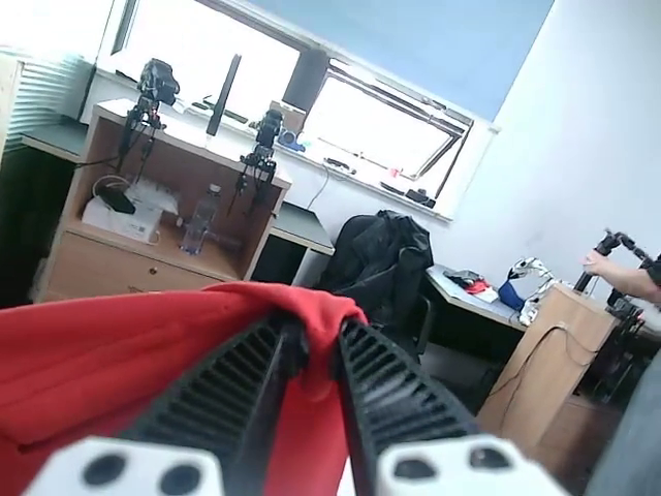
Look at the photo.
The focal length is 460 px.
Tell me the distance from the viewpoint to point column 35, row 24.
1.36 m
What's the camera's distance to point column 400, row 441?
0.08 m
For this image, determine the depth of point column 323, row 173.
2.28 m
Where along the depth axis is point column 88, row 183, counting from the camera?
1.40 m
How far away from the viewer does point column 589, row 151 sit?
2.37 m
